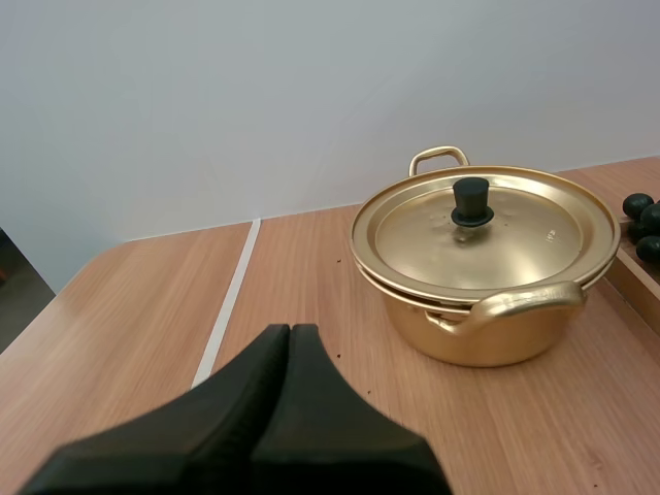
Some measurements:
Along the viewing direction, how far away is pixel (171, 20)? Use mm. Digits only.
384

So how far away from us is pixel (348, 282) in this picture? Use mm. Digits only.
367

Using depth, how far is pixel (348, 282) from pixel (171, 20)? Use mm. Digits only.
304

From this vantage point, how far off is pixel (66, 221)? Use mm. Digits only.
515

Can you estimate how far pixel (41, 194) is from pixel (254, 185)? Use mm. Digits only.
267

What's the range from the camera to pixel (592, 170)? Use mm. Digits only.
453

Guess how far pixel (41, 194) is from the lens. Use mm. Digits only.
492

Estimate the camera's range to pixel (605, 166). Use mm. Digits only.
456

